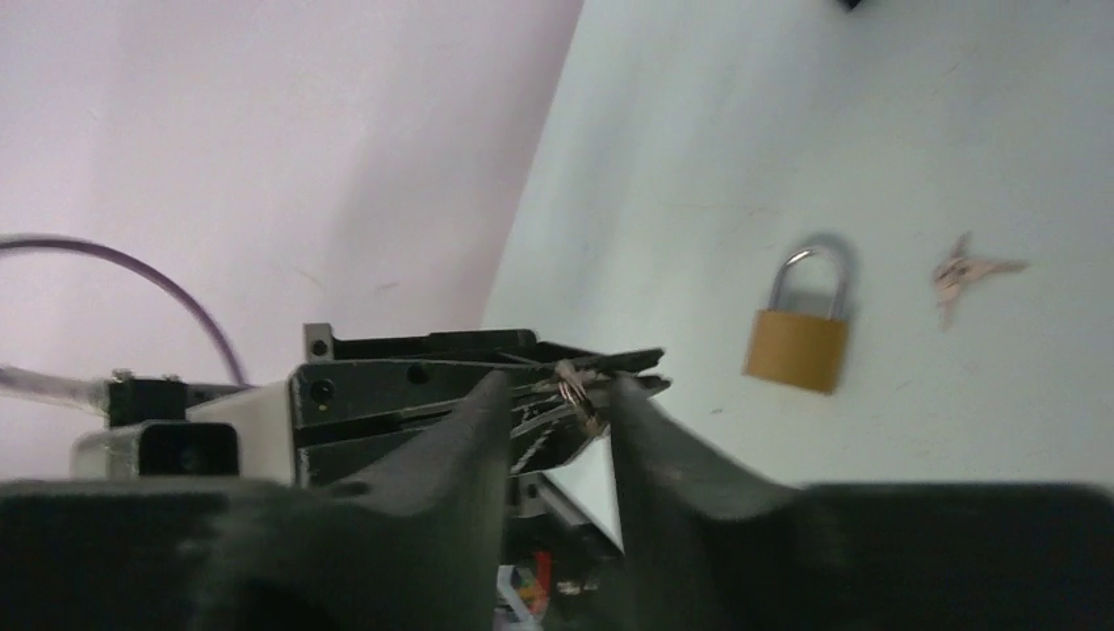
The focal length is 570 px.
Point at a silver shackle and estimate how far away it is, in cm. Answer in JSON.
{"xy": [813, 250], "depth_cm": 40.3}
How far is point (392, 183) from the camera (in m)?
0.717
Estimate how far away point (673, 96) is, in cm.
55.2
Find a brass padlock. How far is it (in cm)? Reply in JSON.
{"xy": [799, 341], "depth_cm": 38.3}
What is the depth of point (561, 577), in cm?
53.4
